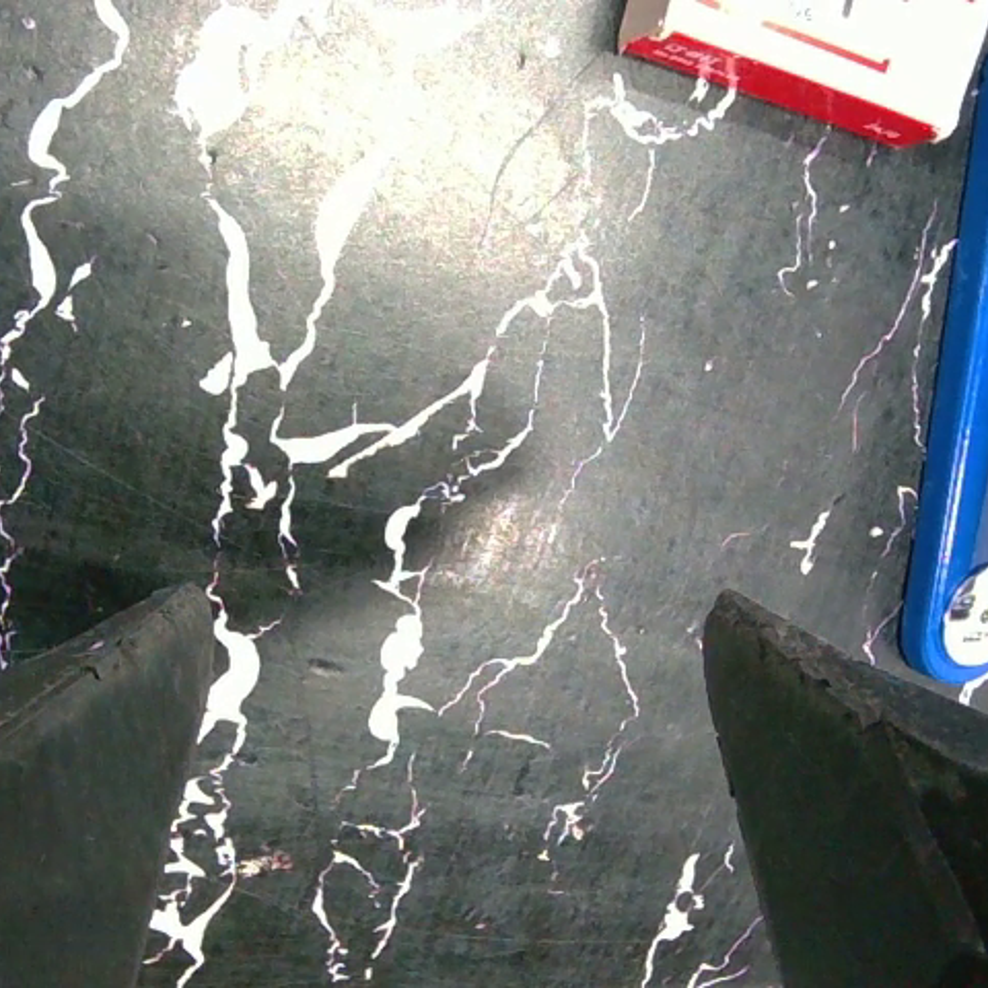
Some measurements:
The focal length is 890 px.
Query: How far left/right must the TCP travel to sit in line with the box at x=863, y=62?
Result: 7.5 centimetres to the right.
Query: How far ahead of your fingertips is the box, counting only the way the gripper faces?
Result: 8.3 centimetres.
